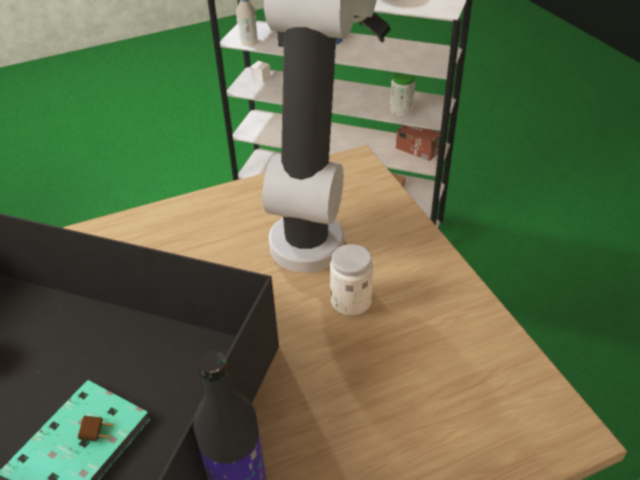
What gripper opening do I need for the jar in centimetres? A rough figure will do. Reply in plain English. The jar: about 7 centimetres.
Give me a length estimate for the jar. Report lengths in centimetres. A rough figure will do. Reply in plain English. That's around 12 centimetres.
